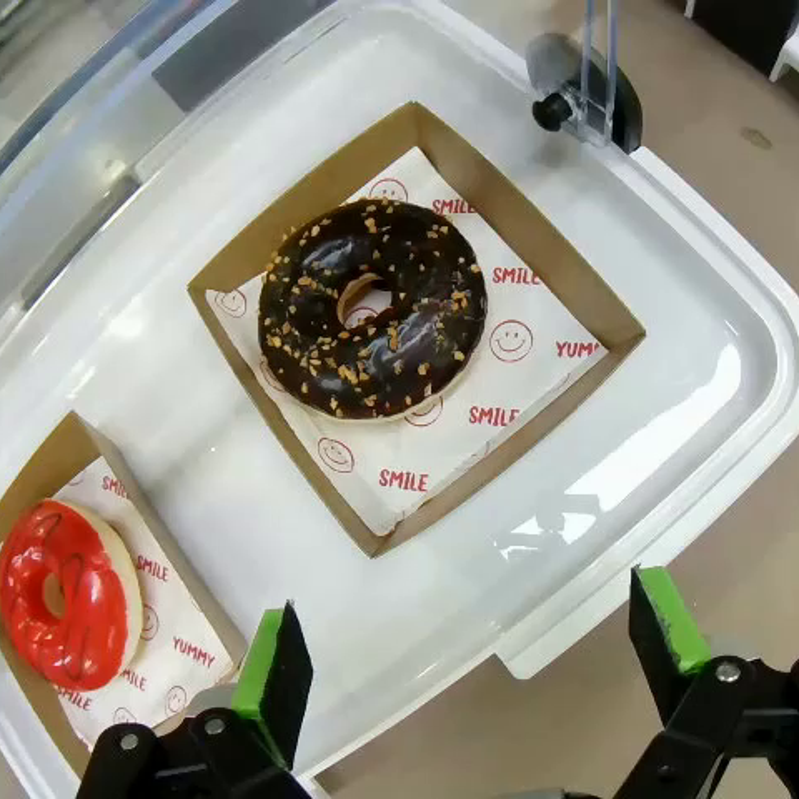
(1) how wide the cardboard box near (408, 129) is? Answer in inches.
Solution: To fit around the cardboard box near (408, 129), the fingers should spread 5 inches.
(2) Compute the depth of the cardboard box near (408, 129) in camera coordinates. Answer in inches.
Solution: Measured from the camera, the cardboard box near (408, 129) is 10 inches away.
(3) camera to the red-iced donut near (80, 650) distance pls
Answer in inches.
Solution: The camera's distance to the red-iced donut near (80, 650) comes out to 9 inches.
